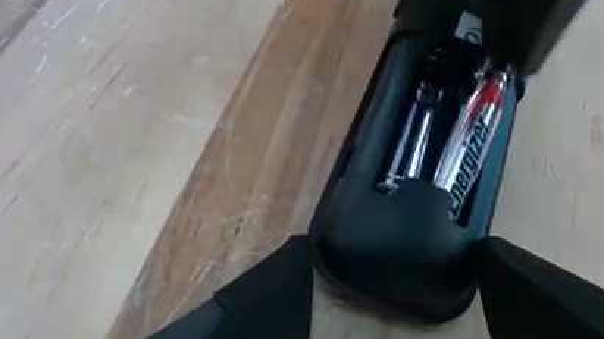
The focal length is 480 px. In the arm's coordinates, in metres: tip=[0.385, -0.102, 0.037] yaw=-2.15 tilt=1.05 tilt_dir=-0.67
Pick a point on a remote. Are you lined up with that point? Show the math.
Remote: pixel (400, 212)
Going straight down, the gripper lands at: (400, 262)
Gap right in the image ≈ -0.002 m
Gap up in the image ≈ 0.006 m
Image right, in the arm's axes = (cos(yaw), sin(yaw)) = (cos(-2.15), sin(-2.15)) = (-0.547, -0.837)
Image up, in the arm's axes = (-sin(yaw), cos(yaw)) = (0.837, -0.547)
Move = gap right × image right + gap up × image up = -0.002 × (-0.547, -0.837) + 0.006 × (0.837, -0.547) = (0.006, -0.002) m
Goal = tip + move = (0.385, -0.102) + (0.006, -0.002) = (0.391, -0.104) m
Length of the move = √(0.006² + (-0.002)²) = 0.006 m
Lined up (within 0.02 m)? 0.006 < 0.02, so yes
